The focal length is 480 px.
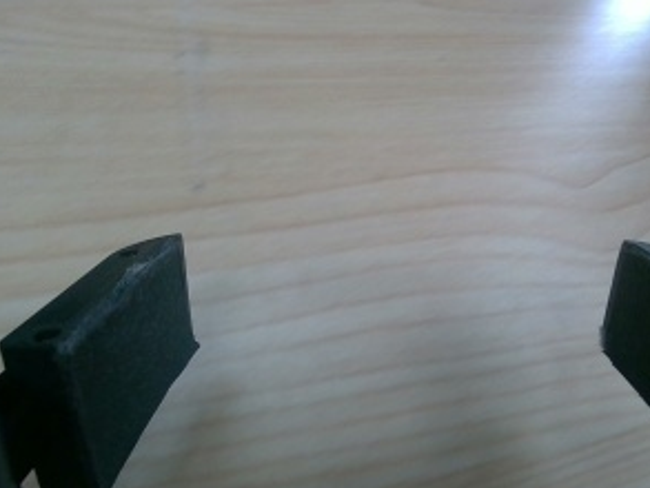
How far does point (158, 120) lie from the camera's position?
0.162 metres

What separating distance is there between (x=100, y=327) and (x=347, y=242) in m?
0.082

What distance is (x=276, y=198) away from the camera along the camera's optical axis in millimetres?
147

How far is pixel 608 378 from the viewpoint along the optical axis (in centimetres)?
12.0

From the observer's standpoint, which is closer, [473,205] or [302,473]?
[302,473]

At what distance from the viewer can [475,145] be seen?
0.539ft

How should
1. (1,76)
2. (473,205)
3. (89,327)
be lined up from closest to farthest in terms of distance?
(89,327), (473,205), (1,76)

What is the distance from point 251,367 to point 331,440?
0.084 feet

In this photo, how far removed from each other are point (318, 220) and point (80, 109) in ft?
0.292

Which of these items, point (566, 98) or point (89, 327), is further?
point (566, 98)

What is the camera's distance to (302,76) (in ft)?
0.590

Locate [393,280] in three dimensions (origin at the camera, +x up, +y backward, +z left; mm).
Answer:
(-10, -133, -19)

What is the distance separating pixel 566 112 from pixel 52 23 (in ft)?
0.653

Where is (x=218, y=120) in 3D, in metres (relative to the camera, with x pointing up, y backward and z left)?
(0.041, -0.164, 0.035)

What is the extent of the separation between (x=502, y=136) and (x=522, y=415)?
9.7 cm

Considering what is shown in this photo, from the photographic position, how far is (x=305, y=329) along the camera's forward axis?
12.4 centimetres

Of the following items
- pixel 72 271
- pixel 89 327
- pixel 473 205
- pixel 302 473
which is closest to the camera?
pixel 89 327

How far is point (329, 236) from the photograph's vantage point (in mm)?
140

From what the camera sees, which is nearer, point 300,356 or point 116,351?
point 116,351

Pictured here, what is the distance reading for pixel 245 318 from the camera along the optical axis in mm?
125

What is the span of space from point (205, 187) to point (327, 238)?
0.133ft

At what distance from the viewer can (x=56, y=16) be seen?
19.2cm

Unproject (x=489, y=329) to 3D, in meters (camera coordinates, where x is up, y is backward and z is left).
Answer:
(-0.023, -0.126, -0.044)
